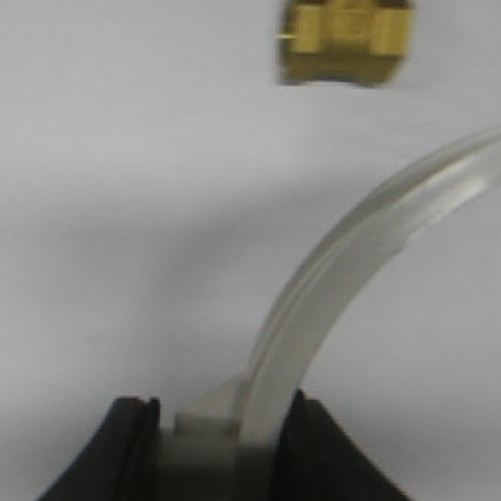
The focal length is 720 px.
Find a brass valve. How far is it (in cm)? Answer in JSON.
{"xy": [347, 22], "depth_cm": 20.8}
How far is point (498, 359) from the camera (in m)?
0.237
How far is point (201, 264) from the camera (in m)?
0.226
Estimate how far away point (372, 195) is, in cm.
11.6
